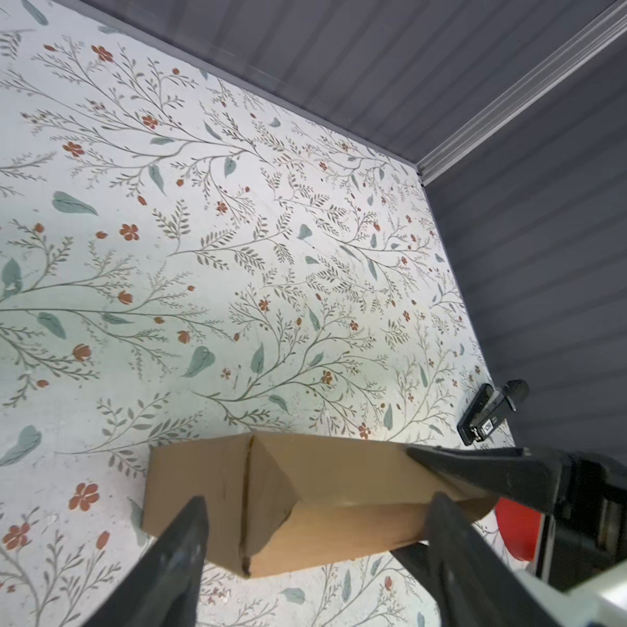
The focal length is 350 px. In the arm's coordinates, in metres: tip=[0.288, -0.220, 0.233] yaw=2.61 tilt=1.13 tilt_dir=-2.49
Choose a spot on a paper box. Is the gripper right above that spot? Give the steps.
Paper box: pixel (308, 499)
Spot straight below the gripper: (123, 525)
Error right in the picture ≈ 0.017 m
Error up in the picture ≈ 0.005 m
Picture right, in the arm's axes = (cos(yaw), sin(yaw)) = (cos(2.61), sin(2.61)) = (-0.862, 0.507)
Picture up, in the arm's axes = (-sin(yaw), cos(yaw)) = (-0.507, -0.862)
Move = error right * picture right + error up * picture up = 0.017 * (-0.862, 0.507) + 0.005 * (-0.507, -0.862) = (-0.017, 0.004) m
New position = tip + move = (0.288, -0.220) + (-0.017, 0.004) = (0.271, -0.216) m
Distance to move = sqrt((-0.017)^2 + 0.004^2) = 0.017 m
Lined up (within 0.02 m)? 0.017 < 0.02, so yes
